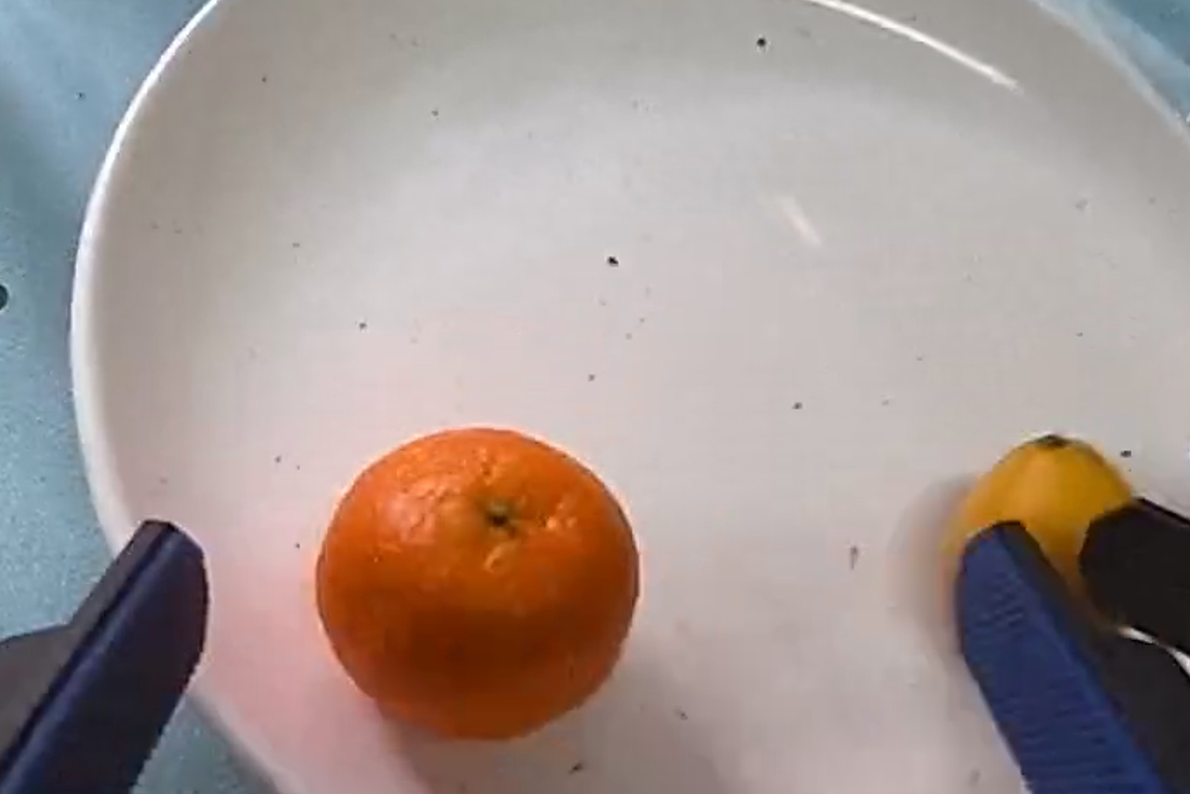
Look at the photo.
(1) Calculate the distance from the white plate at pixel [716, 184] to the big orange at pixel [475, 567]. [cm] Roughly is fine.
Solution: 13 centimetres
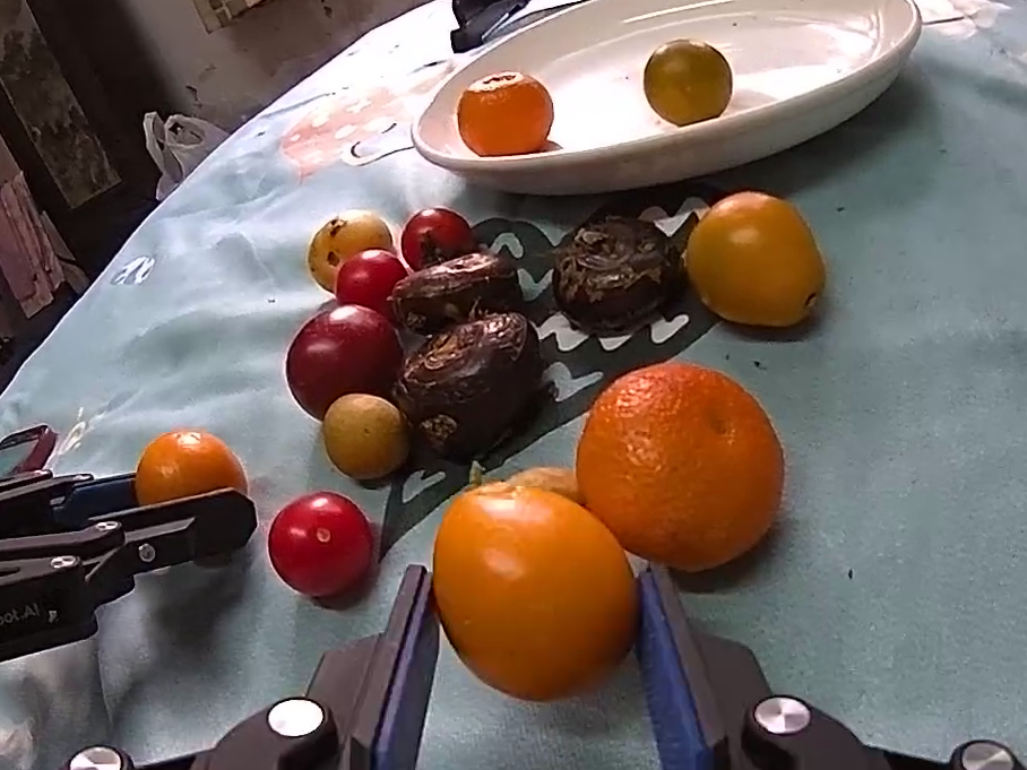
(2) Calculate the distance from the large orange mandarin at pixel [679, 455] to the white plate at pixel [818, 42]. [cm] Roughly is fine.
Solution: 29 centimetres
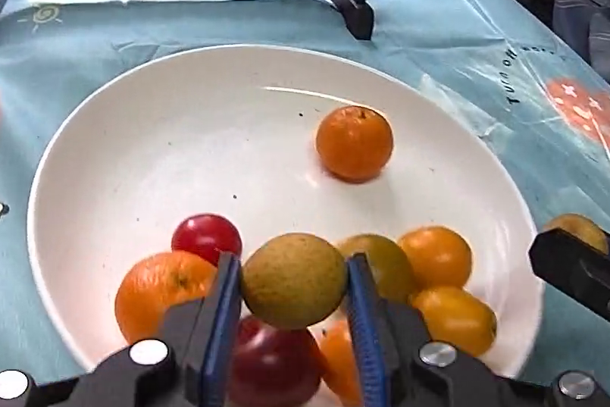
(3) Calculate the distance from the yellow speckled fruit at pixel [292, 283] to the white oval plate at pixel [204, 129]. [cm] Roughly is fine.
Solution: 18 centimetres
